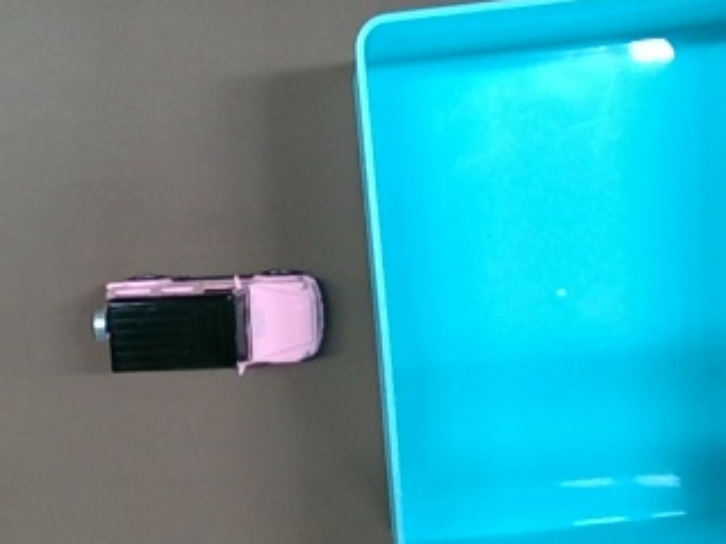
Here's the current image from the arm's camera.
In this photo, the way the pink jeep toy near <158, 322> must go, left or right, to reach the turquoise bin near <617, 180> is right.
The way the pink jeep toy near <158, 322> must go, vertically in the frame, to land at the turquoise bin near <617, 180> is up.
